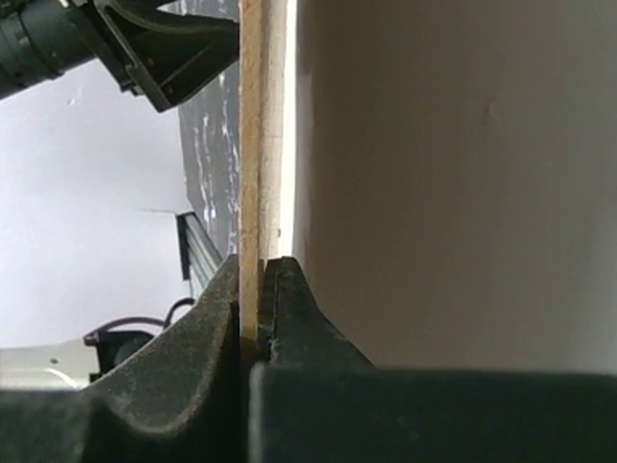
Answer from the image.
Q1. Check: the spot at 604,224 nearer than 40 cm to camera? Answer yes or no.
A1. Yes.

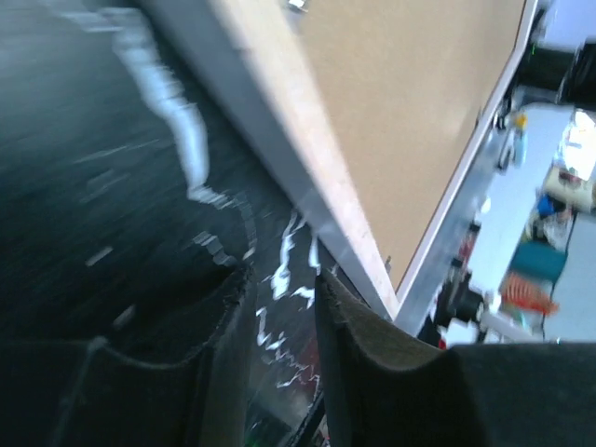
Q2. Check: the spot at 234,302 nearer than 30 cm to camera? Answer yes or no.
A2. Yes.

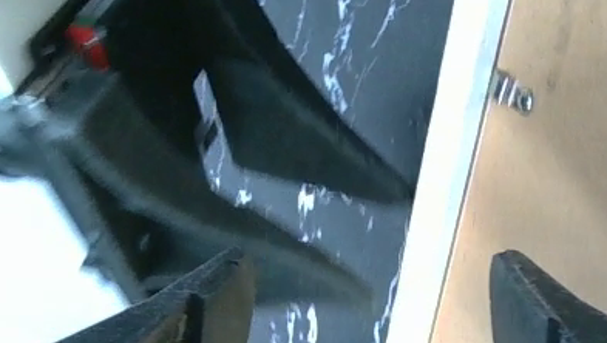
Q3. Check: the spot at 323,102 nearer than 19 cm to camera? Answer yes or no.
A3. No.

